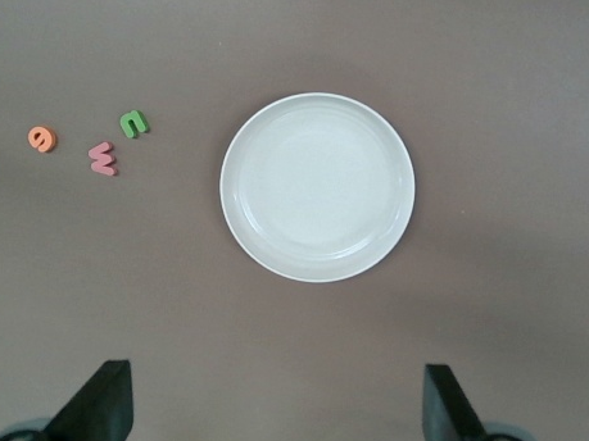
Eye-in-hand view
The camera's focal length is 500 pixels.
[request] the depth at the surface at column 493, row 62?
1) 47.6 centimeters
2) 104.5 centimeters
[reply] 1
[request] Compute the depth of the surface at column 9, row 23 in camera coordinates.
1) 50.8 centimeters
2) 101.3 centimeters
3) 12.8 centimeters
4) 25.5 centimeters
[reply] 1
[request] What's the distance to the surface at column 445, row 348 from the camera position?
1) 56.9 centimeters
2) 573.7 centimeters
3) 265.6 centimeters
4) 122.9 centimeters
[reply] 1
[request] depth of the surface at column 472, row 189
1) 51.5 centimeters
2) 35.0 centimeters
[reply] 1
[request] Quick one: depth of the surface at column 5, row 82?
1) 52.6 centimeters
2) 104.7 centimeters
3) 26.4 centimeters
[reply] 1
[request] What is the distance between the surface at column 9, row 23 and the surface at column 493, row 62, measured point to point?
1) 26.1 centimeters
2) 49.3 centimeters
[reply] 2
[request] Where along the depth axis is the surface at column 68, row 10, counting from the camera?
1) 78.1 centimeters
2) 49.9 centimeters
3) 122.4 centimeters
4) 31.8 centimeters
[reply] 2
